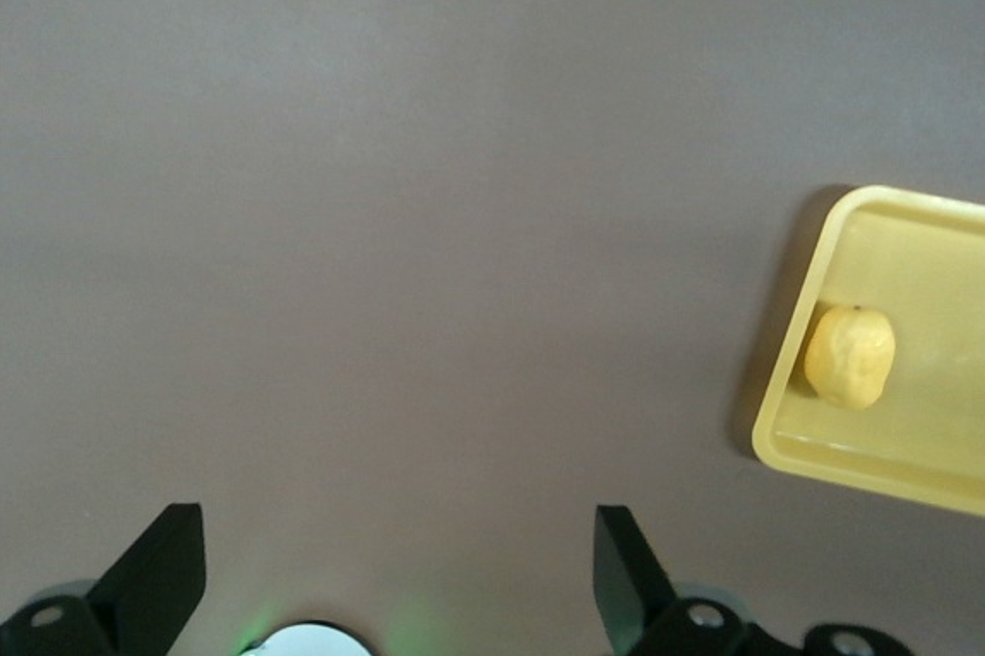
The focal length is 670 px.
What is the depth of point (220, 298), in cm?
64.9
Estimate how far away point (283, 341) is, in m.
0.650
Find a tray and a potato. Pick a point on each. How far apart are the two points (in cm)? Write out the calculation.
Tray: pixel (917, 471), depth ≈ 59.9 cm
Potato: pixel (848, 355), depth ≈ 55.6 cm
Gap across the image ≈ 14.2 cm
Depth gap = 59.9 − 55.6 = 4.3 cm
Straight-line distance = √(gap across the image² + depth gap²) = √(14.2² + 4.3²) = 14.8 cm
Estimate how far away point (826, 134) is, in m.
0.547
